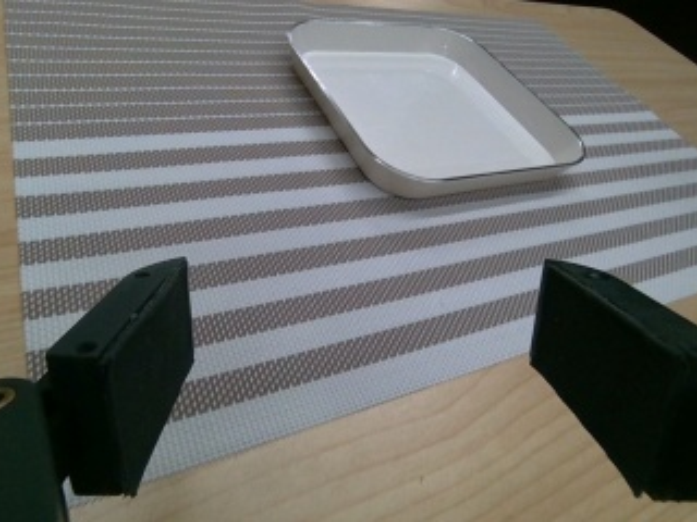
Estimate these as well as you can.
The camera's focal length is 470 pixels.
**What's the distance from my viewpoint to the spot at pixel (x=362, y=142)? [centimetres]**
22.6 cm.

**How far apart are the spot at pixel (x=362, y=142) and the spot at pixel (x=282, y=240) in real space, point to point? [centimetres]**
6.6 cm.

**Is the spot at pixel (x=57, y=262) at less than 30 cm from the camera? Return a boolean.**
True

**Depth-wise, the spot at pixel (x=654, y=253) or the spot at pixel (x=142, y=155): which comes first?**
The spot at pixel (x=142, y=155).

